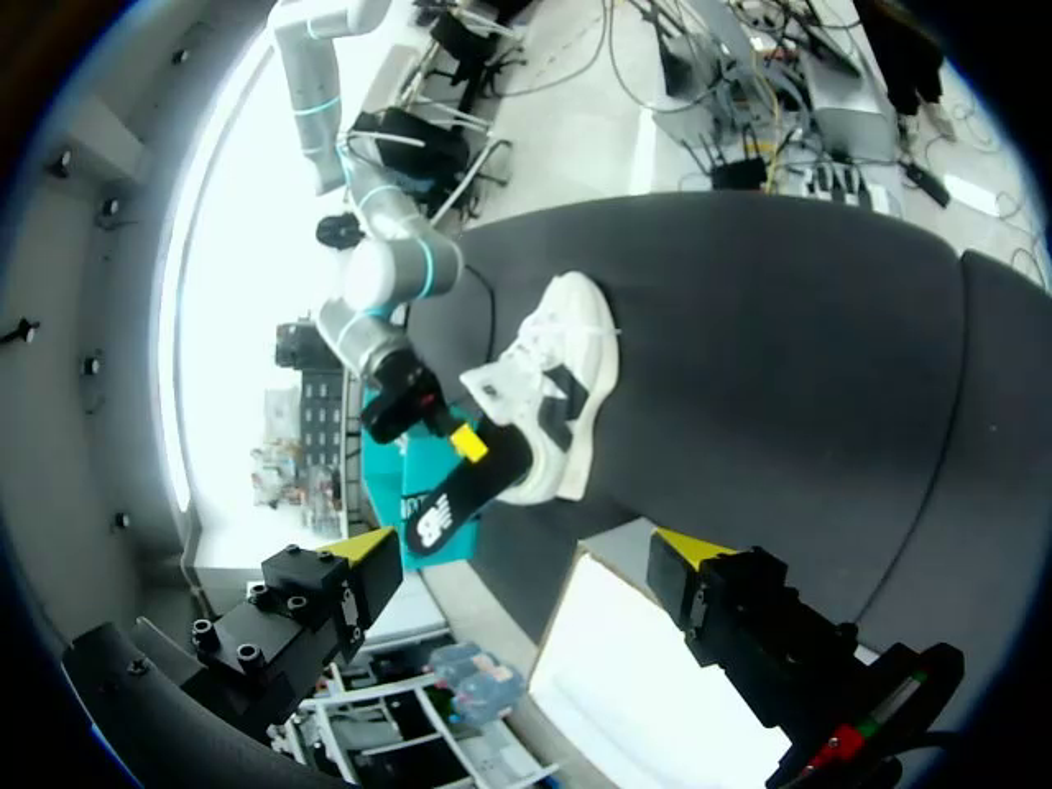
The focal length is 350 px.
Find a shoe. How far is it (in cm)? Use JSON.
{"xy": [546, 387], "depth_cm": 37.8}
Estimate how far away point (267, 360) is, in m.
2.50
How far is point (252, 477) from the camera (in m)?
2.67
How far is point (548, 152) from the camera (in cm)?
164.0
